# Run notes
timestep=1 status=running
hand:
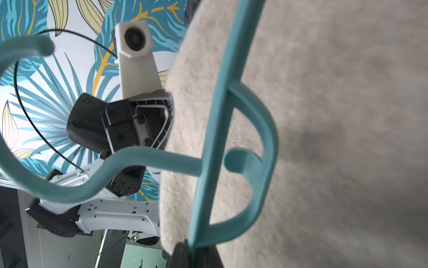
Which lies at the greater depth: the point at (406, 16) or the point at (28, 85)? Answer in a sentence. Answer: Of the two, the point at (406, 16) and the point at (28, 85), the farther is the point at (28, 85).
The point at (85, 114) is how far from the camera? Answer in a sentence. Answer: The range from the camera to the point at (85, 114) is 0.254 meters.
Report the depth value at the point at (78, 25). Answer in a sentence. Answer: The distance from the camera to the point at (78, 25) is 0.592 meters.
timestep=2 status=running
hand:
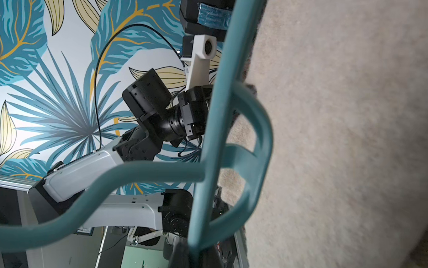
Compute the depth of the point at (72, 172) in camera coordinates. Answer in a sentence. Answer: The z-distance from the camera to the point at (72, 172) is 0.393 meters.
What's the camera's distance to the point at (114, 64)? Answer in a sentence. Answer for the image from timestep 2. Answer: From where the picture was taken, the point at (114, 64) is about 0.650 meters away.
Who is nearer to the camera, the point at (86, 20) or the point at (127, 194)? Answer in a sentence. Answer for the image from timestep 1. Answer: In the depth comparison of the point at (86, 20) and the point at (127, 194), the closer one is the point at (127, 194).
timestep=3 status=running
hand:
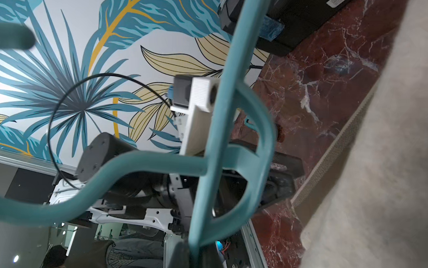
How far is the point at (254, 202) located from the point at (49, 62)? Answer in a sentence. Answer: The point at (49, 62) lies at a distance from the point at (254, 202) of about 0.709 meters.
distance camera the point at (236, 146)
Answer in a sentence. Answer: The camera is separated from the point at (236, 146) by 0.091 meters.
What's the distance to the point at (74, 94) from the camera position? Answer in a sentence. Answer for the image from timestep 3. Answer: The distance between the lens and the point at (74, 94) is 0.616 meters.
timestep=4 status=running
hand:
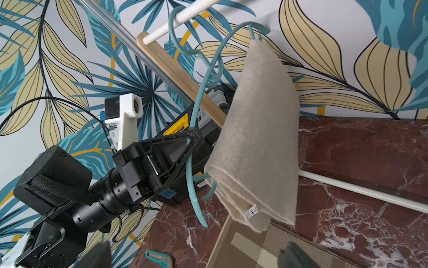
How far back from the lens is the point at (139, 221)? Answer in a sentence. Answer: The camera is separated from the point at (139, 221) by 0.859 meters.
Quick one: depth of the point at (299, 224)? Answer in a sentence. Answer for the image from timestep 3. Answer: The point at (299, 224) sits 0.361 meters from the camera.
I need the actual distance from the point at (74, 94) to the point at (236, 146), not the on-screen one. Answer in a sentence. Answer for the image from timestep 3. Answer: The segment joining the point at (74, 94) and the point at (236, 146) has a length of 0.696 meters.
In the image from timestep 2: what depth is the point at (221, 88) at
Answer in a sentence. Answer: The point at (221, 88) has a depth from the camera of 0.072 meters.
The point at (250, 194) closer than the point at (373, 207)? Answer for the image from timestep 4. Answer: Yep.
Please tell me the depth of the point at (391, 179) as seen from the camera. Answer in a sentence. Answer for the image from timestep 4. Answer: Seen from the camera, the point at (391, 179) lies at a depth of 0.442 meters.
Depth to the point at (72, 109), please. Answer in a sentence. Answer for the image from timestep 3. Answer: The point at (72, 109) has a depth from the camera of 0.635 meters.
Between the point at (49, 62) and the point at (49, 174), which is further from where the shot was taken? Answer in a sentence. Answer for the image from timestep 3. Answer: Out of the point at (49, 174) and the point at (49, 62), the one further from the camera is the point at (49, 174).
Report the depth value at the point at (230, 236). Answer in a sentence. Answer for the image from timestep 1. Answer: From the look of it, the point at (230, 236) is 0.084 meters from the camera.
